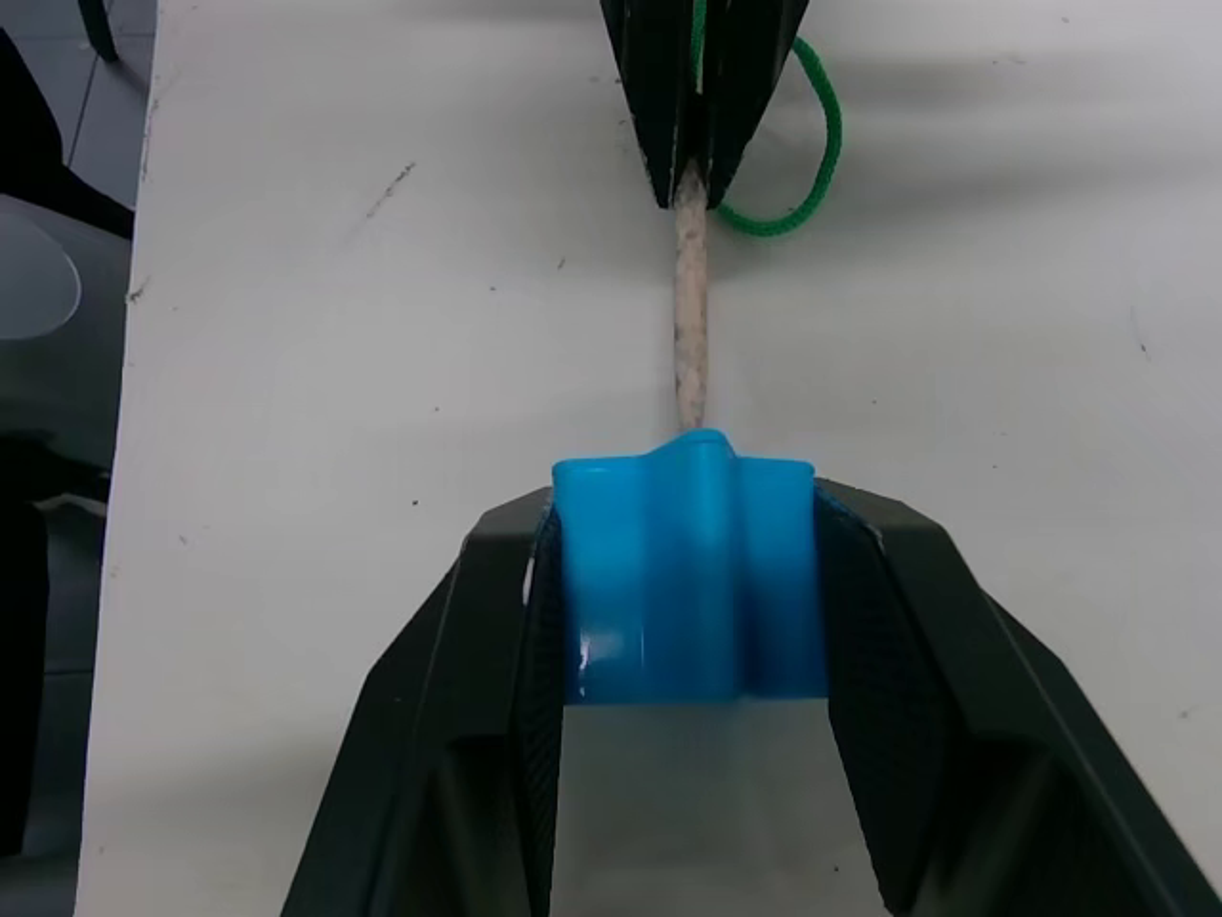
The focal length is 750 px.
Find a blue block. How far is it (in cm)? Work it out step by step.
Location: (690, 568)
Edge pixels: (681, 437), (697, 700)
Apparent span = √((697 - 681)² + (700 - 437)²) = 263 px
Physical span ≈ 2.9 cm
Depth = focal length × physical span / apparent span = 750 × 2.9 / 263 = 8.3 cm
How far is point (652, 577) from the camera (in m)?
0.084
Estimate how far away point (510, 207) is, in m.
0.128
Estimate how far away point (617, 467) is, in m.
0.090
